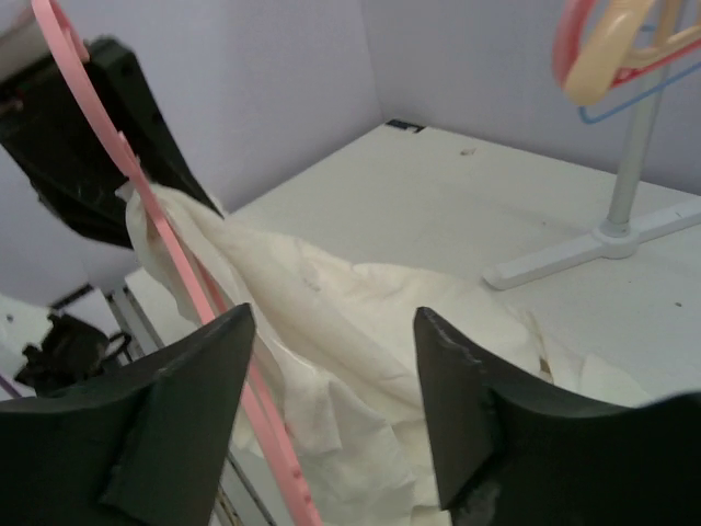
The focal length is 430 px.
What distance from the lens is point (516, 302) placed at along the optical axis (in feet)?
1.782

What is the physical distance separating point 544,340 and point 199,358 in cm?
44.3

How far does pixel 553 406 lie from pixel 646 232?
24.04 inches

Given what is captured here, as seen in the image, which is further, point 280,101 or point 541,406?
point 280,101

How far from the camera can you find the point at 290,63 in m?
0.863

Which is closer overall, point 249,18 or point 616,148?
point 616,148

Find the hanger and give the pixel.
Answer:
(186, 263)

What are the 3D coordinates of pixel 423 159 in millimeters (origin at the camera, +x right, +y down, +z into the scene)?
(146, -221, 862)

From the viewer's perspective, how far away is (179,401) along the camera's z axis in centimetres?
9.0

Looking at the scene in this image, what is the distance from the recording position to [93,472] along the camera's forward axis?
2.39 inches

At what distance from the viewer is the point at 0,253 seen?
2.240 feet

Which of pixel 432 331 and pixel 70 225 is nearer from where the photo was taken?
pixel 432 331

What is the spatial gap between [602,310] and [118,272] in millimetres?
806

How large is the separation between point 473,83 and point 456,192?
237 millimetres

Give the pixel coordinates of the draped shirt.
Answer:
(351, 329)

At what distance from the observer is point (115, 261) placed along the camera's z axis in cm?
80.2

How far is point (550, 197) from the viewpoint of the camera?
2.235 ft

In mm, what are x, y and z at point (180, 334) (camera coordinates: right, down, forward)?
(-258, 98, 645)

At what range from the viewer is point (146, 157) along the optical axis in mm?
273
